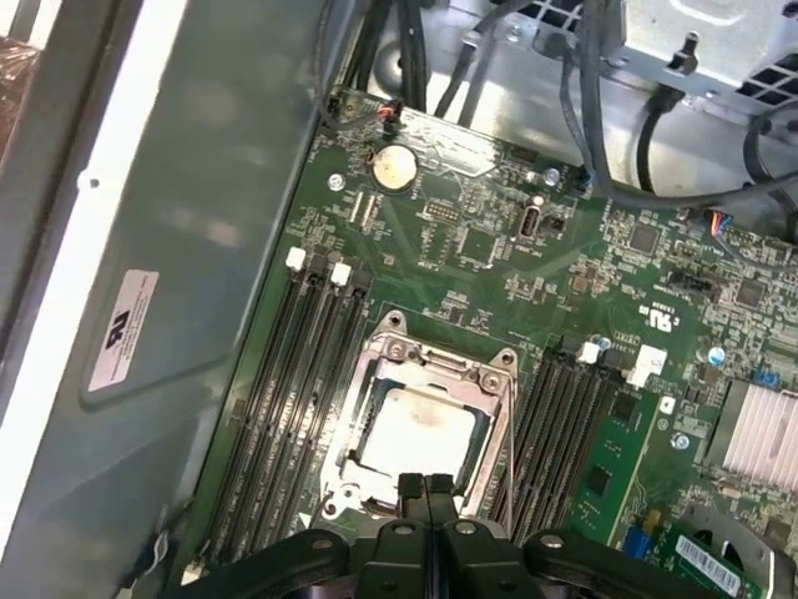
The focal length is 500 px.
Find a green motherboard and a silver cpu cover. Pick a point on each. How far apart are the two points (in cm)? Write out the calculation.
Green motherboard: at (486, 240), depth: about 23.2 cm
Silver cpu cover: at (425, 411), depth: about 22.5 cm
Gap in the image plane: about 8.4 cm
Depth gap = 23.2 - 22.5 = 0.7 cm
Straight-line distance = sqrt(gap in the image plane^2 + depth gap^2) = sqrt(8.4^2 + 0.7^2) = 8.4 cm
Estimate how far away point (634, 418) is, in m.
0.209
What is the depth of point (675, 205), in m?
0.225
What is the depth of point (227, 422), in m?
0.229
